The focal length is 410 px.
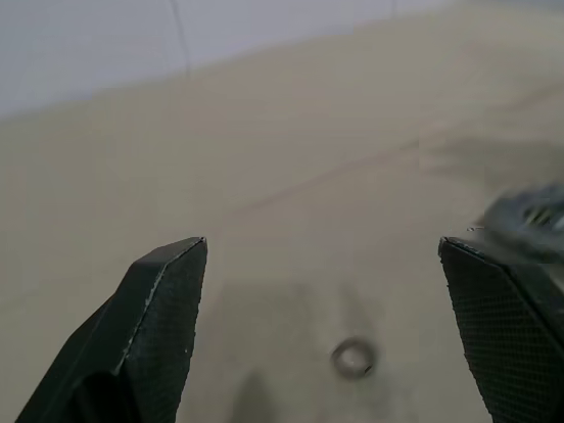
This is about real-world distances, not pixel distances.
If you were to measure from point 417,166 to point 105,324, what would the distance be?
11.32 inches

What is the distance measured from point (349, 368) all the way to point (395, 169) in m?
0.180

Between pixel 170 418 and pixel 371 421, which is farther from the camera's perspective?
pixel 371 421

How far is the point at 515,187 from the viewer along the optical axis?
268 millimetres

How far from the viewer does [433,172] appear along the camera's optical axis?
0.993 ft

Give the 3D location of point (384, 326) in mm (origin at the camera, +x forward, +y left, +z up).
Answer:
(195, -50, -56)

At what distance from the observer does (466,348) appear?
90 millimetres

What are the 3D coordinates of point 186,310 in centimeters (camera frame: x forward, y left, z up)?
(8.7, 2.1, -2.1)

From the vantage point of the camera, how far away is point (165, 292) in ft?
0.242

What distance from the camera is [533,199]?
25.1 cm

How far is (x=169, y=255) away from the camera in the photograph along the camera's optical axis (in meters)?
0.083

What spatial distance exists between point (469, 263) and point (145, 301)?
2.69 inches

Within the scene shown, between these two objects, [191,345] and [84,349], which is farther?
[191,345]

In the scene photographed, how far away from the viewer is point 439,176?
0.297 m

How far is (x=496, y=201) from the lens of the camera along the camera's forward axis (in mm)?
259

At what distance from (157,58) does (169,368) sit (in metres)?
0.564

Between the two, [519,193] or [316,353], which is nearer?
[316,353]
